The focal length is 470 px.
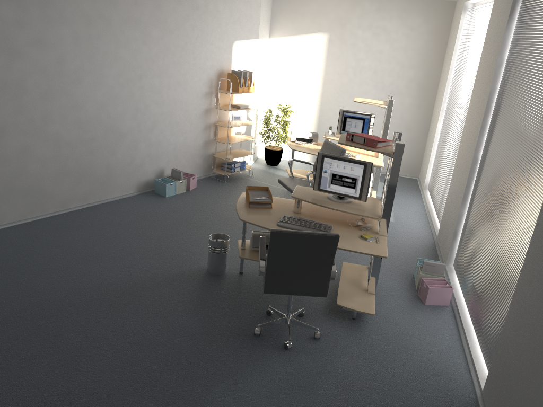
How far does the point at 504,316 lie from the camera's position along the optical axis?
3.39 metres

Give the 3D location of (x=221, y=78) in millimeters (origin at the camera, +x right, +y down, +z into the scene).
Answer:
(-731, -1841, 6934)

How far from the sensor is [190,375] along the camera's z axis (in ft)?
11.0

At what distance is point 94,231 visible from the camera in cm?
534

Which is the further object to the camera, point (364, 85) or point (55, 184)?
point (364, 85)

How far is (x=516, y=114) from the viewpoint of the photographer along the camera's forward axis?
3.85 m

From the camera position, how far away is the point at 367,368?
3.58m

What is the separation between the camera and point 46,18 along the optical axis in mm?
4950

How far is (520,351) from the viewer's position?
284 centimetres

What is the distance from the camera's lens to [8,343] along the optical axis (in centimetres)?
347

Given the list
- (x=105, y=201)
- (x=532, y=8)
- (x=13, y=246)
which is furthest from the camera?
(x=105, y=201)

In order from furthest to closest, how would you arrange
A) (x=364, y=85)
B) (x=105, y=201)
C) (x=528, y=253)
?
1. (x=364, y=85)
2. (x=105, y=201)
3. (x=528, y=253)

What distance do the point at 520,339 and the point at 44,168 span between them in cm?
501

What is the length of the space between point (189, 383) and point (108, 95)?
152 inches

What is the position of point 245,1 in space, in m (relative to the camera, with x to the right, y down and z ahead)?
(-0.40, -3.05, 7.10)

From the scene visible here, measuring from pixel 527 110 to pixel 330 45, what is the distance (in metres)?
5.04

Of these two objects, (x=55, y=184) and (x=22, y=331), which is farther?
(x=55, y=184)

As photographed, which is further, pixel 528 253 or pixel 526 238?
pixel 526 238

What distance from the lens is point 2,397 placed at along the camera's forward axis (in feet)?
9.84

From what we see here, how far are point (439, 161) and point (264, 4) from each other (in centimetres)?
372

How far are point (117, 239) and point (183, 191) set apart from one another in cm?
172

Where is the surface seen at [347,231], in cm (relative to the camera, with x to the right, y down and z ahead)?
(67, 25, 416)

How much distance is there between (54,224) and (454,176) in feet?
15.4
